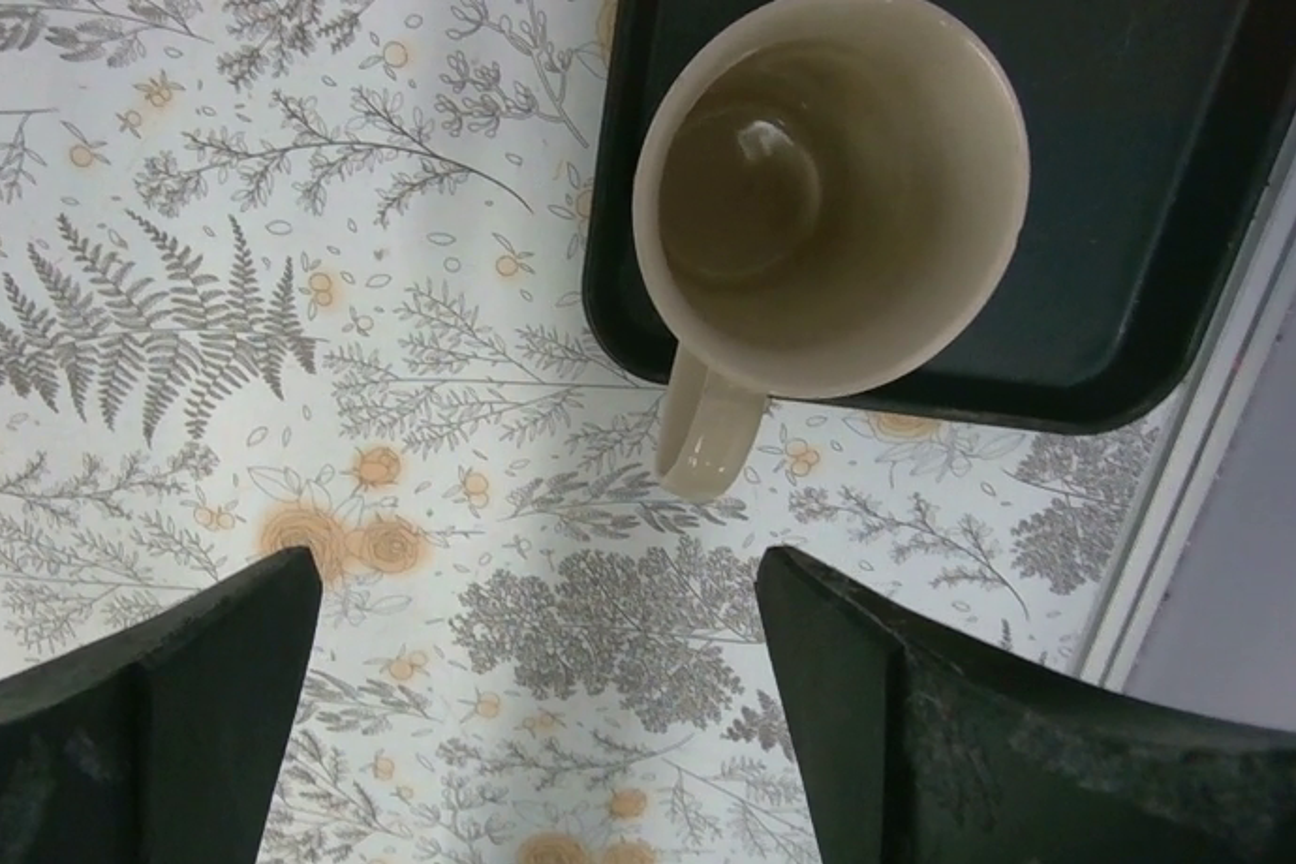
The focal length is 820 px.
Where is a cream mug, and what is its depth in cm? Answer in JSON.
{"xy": [831, 186], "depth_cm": 30.5}
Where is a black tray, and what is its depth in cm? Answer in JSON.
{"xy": [1186, 207], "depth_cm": 31.1}
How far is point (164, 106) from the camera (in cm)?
31.7
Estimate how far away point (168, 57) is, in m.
0.311
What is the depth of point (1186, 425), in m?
0.354
